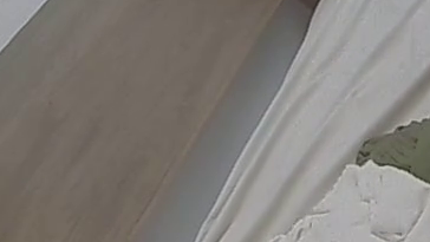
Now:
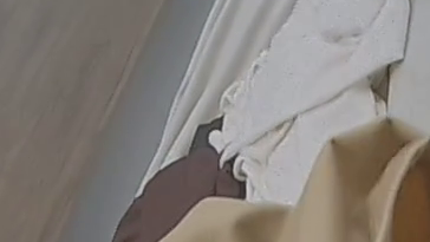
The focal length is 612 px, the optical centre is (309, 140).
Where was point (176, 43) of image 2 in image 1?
[205, 168]
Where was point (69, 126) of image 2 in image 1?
[101, 234]
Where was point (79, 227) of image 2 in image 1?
out of view
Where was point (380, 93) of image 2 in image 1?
out of view
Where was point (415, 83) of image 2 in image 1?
out of view
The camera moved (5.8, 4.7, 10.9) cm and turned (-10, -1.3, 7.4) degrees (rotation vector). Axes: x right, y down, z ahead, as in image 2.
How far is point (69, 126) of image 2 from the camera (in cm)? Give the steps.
Match in image 1: (101, 234)
Lens distortion: too large to triangulate
Depth ≈ 92.7 cm
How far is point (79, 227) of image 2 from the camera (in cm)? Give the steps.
Match in image 1: out of view, so can't triangulate
Depth ≈ 90.9 cm
